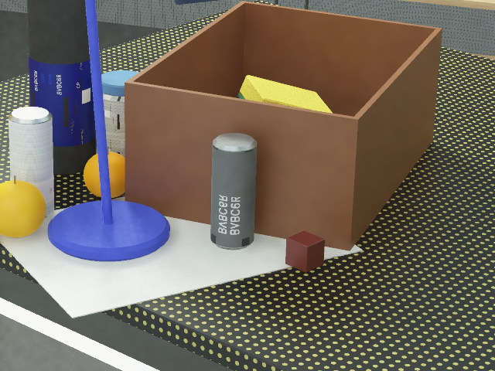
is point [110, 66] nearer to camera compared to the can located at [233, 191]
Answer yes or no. No.
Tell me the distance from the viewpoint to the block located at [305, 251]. Maybe 1.7 metres.
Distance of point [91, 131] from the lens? Around 2.0 metres.
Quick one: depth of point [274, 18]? Roughly 2.2 metres from the viewpoint.
